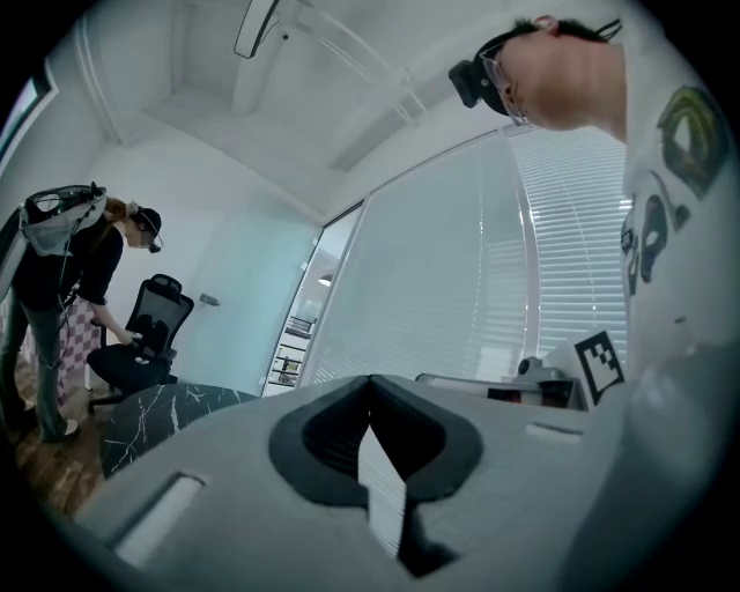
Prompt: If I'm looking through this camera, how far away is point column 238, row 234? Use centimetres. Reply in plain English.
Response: Approximately 158.3 cm.

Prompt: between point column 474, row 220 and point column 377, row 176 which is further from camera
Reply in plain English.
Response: Point column 377, row 176 is more distant.

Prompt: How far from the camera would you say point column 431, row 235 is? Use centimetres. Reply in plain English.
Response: Estimated at 76.2 cm.

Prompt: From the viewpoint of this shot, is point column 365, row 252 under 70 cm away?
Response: nope

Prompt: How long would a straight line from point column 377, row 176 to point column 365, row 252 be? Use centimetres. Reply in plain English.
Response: roughly 97.7 cm

